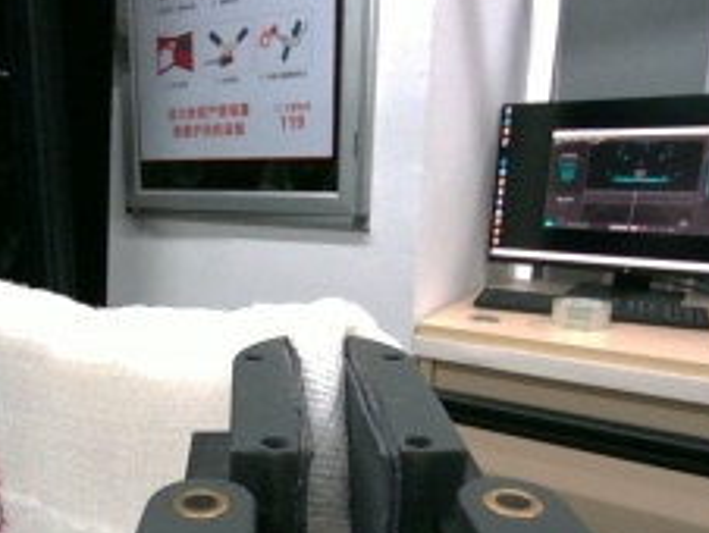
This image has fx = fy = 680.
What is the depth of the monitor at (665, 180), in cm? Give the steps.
Real span ≈ 35.2 cm
Edge pixels: (662, 97), (669, 273)
Span in the image = √((669 − 662)² + (273 − 97)²) = 176 px
Depth = focal length × real span ÷ span in the image = 680 × 35.2 ÷ 176 = 136.0 cm
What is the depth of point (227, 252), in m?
1.53
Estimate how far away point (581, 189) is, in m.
1.48
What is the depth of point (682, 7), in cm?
147.5
